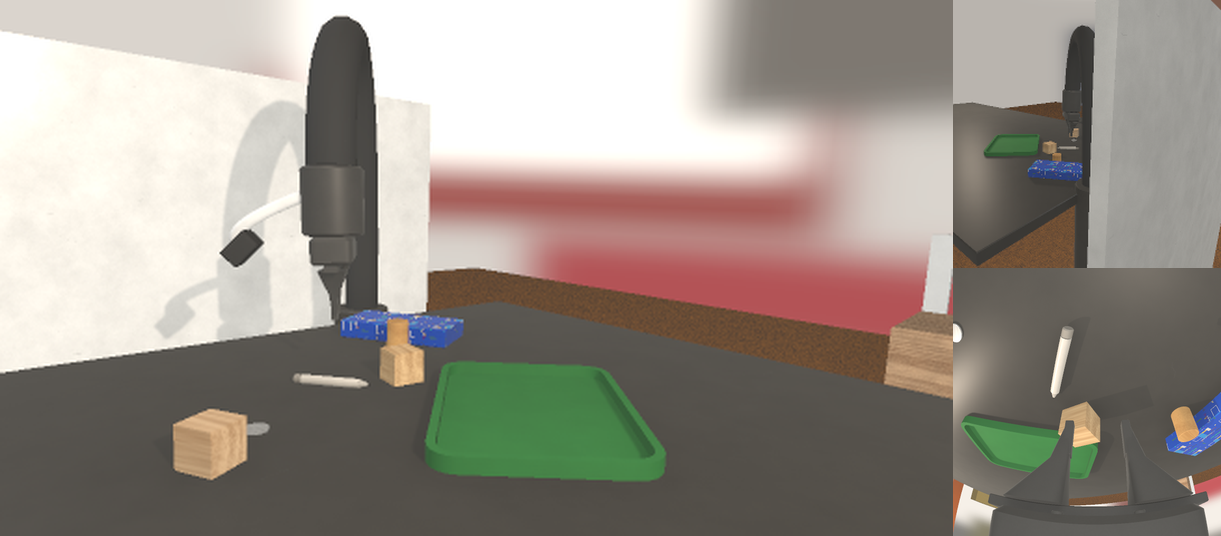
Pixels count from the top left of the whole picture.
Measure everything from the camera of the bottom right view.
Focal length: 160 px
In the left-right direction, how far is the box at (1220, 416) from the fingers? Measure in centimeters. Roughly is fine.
Maybe 17 centimeters right.

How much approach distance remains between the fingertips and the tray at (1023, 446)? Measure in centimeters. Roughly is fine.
Something like 7 centimeters.

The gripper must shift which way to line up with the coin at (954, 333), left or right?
The coin at (954, 333)? left.

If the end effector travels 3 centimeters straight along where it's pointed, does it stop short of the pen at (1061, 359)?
yep

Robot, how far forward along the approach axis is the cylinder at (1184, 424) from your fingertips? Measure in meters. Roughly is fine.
About 0.04 meters.

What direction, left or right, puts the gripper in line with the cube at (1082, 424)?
Easy: left.

